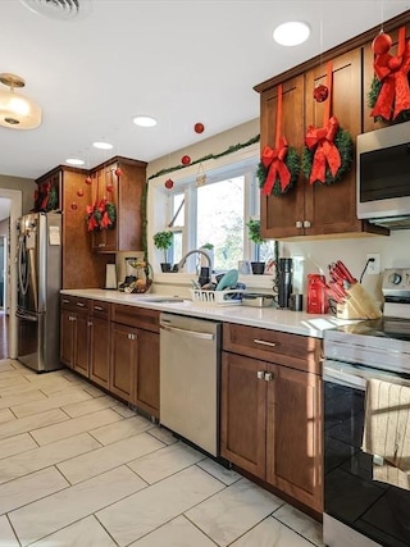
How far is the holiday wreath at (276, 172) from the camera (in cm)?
212.3
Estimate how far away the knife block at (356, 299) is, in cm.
188.6
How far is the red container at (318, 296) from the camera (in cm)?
221.5
